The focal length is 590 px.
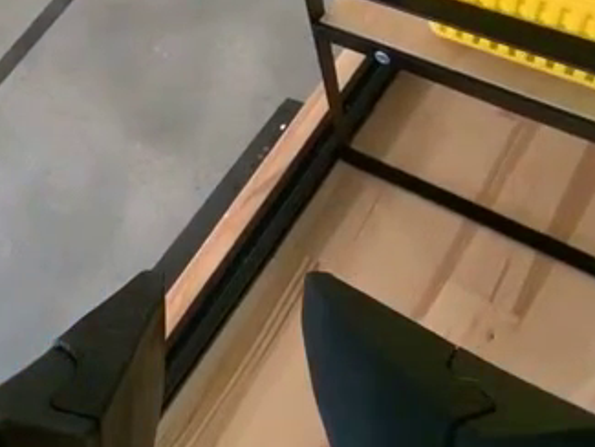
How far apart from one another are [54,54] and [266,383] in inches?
62.69

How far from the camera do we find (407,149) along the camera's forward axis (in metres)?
0.411

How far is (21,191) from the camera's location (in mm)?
1468

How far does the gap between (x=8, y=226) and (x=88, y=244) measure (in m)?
0.247

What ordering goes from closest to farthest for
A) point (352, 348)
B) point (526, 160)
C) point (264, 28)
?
point (352, 348) → point (526, 160) → point (264, 28)

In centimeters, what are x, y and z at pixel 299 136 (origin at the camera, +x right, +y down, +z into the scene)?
(0.0, -6.0, 41.0)

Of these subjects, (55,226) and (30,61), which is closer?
(55,226)

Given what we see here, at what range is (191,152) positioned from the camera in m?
1.451

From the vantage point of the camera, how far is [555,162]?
39.4 centimetres

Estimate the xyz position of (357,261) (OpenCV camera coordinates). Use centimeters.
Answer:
(3.6, 2.3, 38.4)

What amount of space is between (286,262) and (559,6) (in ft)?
0.740

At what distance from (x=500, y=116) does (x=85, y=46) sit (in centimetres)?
151.6

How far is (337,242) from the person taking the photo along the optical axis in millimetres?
390

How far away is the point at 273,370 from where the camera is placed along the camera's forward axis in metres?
0.363

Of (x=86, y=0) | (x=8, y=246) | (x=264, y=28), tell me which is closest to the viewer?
(x=8, y=246)

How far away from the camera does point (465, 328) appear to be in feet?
1.182

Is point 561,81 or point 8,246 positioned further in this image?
point 8,246

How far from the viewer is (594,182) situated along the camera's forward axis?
385 millimetres

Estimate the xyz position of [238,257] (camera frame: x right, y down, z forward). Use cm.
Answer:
(-3.8, 2.1, 37.7)

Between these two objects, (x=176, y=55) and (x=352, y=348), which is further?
(x=176, y=55)

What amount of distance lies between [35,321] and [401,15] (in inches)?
50.32

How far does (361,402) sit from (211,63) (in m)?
1.565

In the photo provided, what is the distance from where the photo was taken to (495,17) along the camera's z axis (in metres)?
0.224
